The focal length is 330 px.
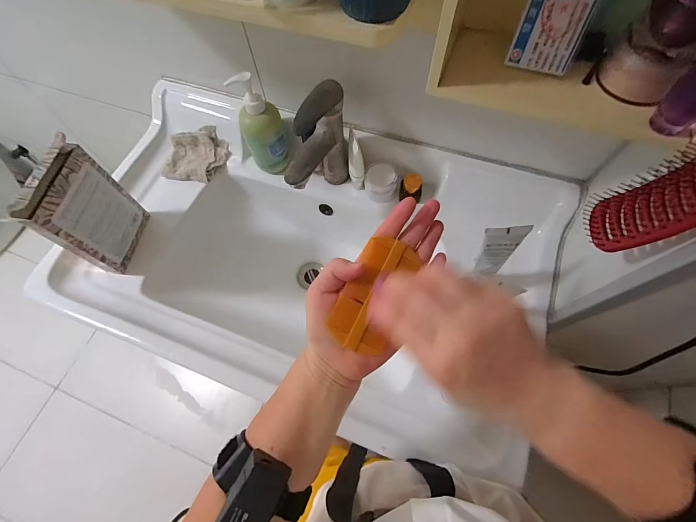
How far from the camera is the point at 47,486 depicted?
1169 millimetres

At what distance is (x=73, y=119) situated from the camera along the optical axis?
3.075 feet

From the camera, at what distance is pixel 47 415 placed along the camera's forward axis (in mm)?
1173

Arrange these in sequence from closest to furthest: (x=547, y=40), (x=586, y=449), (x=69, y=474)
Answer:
(x=586, y=449)
(x=547, y=40)
(x=69, y=474)

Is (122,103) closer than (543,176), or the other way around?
(543,176)

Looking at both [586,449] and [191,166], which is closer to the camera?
[586,449]

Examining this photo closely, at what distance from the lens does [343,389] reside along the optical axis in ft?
0.950

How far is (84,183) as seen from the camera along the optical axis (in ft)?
1.524

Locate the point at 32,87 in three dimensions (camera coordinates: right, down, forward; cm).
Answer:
(-81.8, -45.0, 84.8)

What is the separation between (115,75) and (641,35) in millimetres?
1236

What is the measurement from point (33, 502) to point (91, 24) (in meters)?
1.569

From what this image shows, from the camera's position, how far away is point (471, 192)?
55.5cm

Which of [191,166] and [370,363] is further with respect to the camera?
[191,166]

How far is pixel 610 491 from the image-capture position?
0.667ft

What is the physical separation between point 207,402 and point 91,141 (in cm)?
94.1

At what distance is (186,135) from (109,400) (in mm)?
1131

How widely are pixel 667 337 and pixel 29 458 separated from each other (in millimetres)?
1795

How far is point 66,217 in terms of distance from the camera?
0.442 m

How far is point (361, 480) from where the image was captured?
0.368 meters

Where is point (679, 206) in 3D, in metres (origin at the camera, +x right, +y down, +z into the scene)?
(0.270, -0.044, 0.266)

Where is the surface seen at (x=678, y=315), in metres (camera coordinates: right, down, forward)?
(0.408, 0.068, 0.403)

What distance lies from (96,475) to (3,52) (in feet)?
4.485

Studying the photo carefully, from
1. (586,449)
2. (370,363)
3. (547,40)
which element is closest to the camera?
(586,449)
